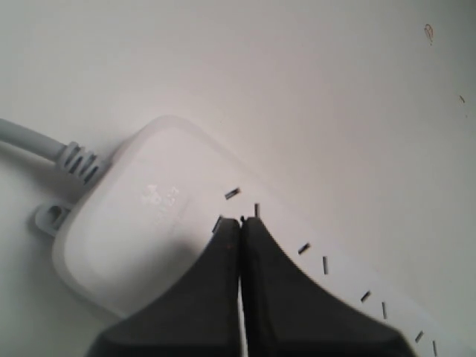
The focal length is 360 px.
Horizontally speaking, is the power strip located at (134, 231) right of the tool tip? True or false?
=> false
